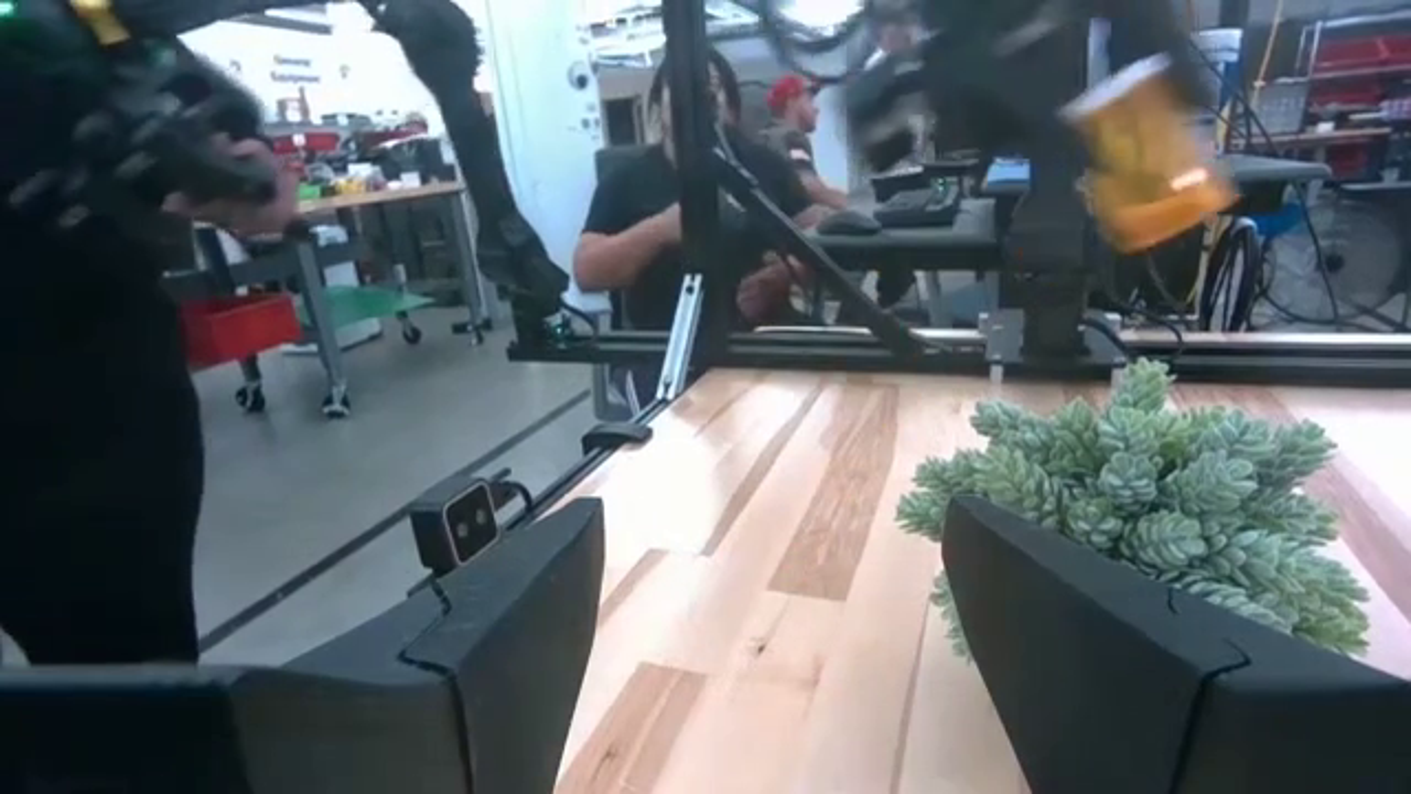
The orange container at (1143,153) — real length? In cm, please. 6.7cm
Give an estimate of the distance between the orange container at (1143,153) and the table at (761,530). In cm, please. 30.5cm
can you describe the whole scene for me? a dark gripper is open over a striped wooden tabletop, with a bushy green succulent-like plant by its right finger. beyond the table, people are sitting and standing in a busy workshop with workbenches, red bins and cables. a blurry orange container with a whitish end is up in the air at the upper right.
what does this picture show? a view from a robot gripper over a wooden table with a leafy green plant on it, in a workshop with people in the background.
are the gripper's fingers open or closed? open, spread apart
